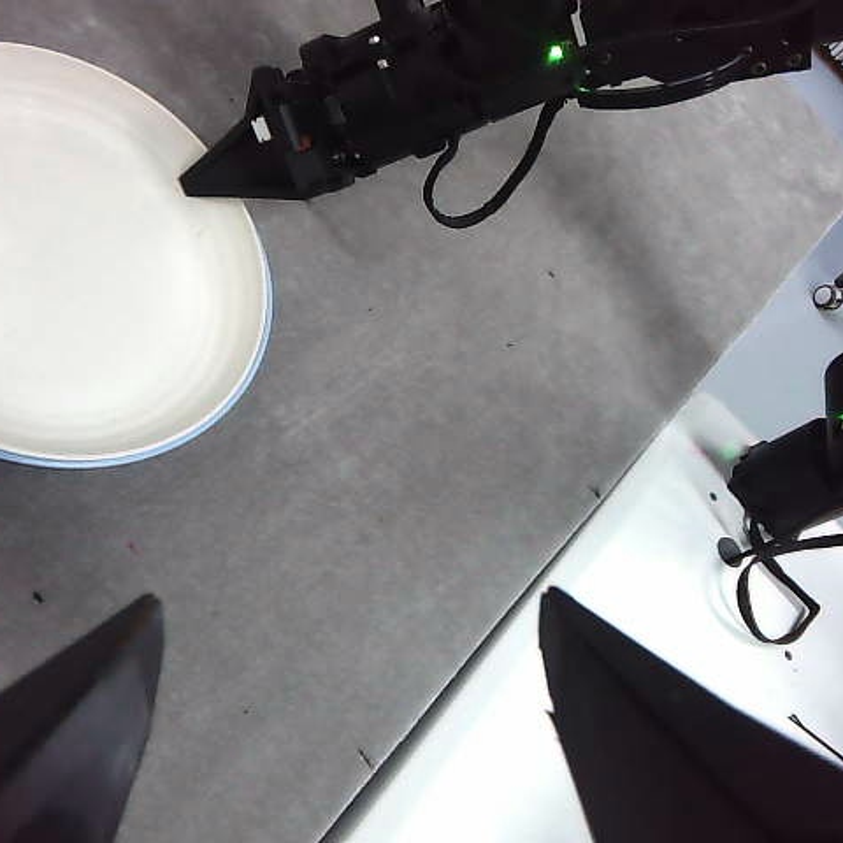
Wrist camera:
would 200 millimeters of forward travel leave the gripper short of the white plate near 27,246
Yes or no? Yes
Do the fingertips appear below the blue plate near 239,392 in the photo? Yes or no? Yes
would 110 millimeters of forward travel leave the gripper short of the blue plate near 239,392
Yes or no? Yes
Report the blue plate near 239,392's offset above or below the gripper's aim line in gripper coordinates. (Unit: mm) Down: 51 millimeters
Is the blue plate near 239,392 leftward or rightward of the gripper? Left
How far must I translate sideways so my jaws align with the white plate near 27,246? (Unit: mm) Left: 160 millimeters
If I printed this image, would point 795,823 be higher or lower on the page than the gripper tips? Lower
